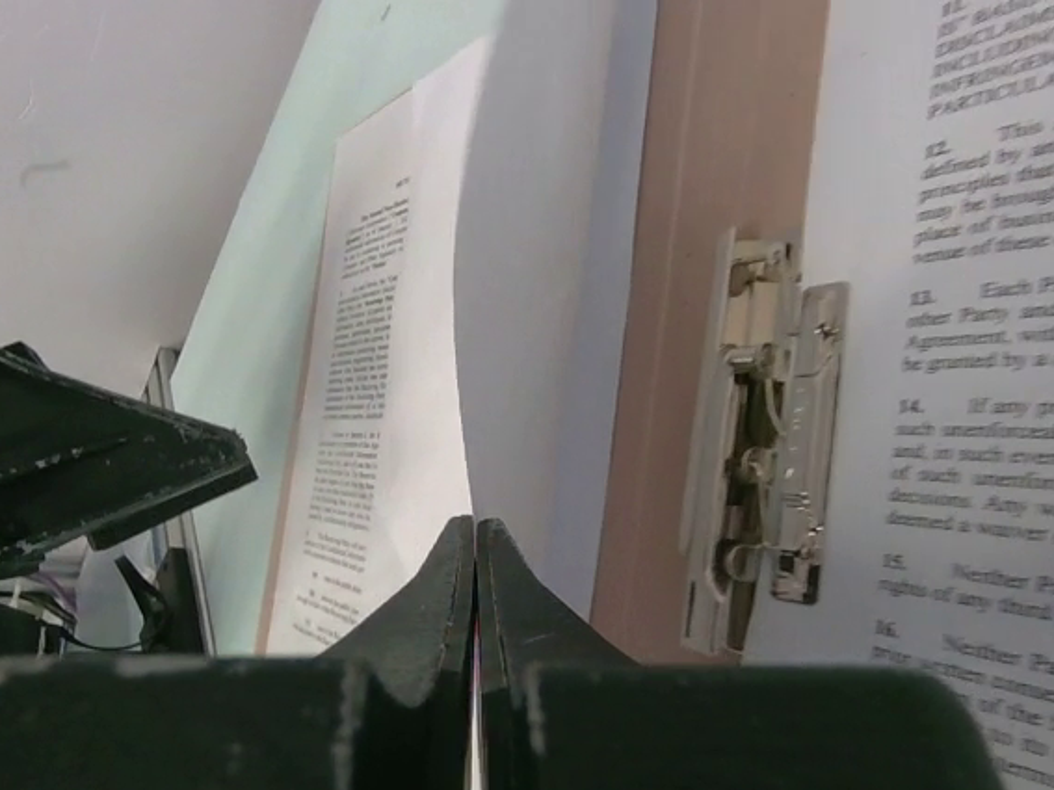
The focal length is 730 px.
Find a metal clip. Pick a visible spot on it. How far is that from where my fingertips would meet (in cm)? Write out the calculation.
Where the fingertips would meet: at (476, 533), depth ≈ 14.9 cm
Metal clip: at (753, 521), depth ≈ 16.2 cm
Forward = object depth − fingertip depth = 16.2 − 14.9 = 1.3 cm
Right of the fingertips ≈ 6.2 cm
Down from the fingertips ≈ -0.1 cm
Total distance = √(forward² + right² + down²) = √(1.3² + 6.2² + (-0.1)²) = 6.3 cm
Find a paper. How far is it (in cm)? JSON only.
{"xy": [939, 196], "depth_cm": 14.6}
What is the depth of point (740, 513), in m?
0.16
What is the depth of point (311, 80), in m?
0.45
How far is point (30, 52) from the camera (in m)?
0.44
